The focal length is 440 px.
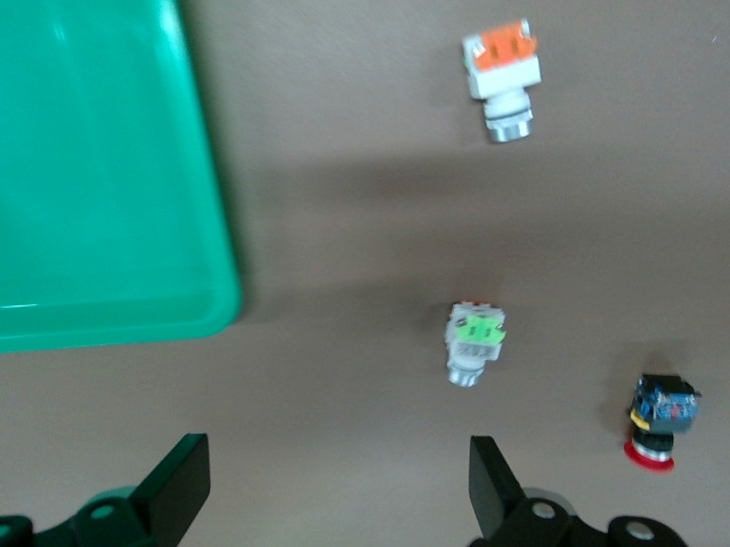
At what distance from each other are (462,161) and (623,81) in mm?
112

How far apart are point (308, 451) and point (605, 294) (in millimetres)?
288

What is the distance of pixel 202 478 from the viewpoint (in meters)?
0.146

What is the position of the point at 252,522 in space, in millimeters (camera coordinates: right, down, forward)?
(-117, 247, 444)

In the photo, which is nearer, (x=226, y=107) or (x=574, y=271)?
(x=226, y=107)

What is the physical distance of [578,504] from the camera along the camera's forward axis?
1.414 feet

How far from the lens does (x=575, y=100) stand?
287 mm

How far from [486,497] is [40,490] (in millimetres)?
488

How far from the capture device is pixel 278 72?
28.1 cm

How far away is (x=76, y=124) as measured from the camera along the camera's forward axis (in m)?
0.293

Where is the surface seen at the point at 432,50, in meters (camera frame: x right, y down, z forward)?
(0.041, -0.144, 0.277)

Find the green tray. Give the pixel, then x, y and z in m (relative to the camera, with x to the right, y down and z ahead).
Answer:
(115, 331), at (-0.187, 0.039, 0.325)

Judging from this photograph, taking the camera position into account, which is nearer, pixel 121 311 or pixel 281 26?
pixel 281 26

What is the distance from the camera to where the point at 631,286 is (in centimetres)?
33.9

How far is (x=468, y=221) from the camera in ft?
1.050

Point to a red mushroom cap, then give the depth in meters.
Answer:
(651, 462), 0.369 meters

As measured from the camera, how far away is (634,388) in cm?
37.6

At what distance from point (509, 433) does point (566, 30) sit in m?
0.319

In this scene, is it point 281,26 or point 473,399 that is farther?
point 473,399
